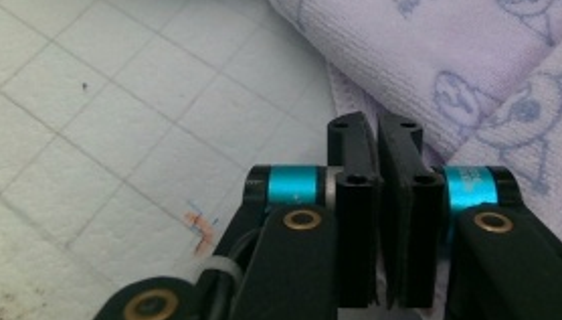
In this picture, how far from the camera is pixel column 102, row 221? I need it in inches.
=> 4 inches
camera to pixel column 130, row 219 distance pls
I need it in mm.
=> 114 millimetres
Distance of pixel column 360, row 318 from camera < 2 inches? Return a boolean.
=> false
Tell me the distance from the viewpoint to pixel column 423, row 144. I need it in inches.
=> 4 inches
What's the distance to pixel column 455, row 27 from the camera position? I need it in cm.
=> 12 centimetres
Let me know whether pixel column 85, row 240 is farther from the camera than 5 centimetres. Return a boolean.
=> true
